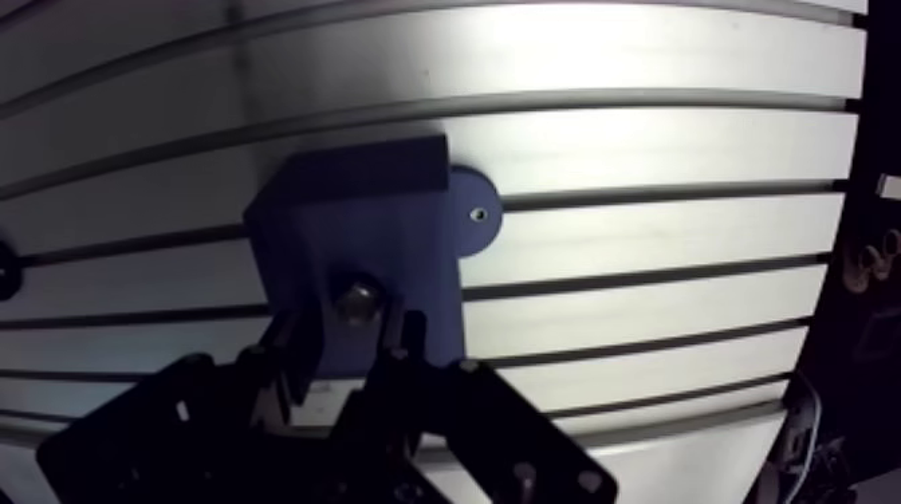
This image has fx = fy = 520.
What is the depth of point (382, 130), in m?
0.228
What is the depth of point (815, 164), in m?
0.231
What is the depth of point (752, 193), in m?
0.245
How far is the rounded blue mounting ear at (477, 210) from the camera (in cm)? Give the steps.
Actual size ≈ 3.9 cm
Endpoints: (474, 169), (480, 249)
Apparent size = √((480 - 474)² + (249 - 169)²) = 80 px
Distance = focal length · actual size / apparent size = 520 · 3.9 / 80 = 25.4 cm
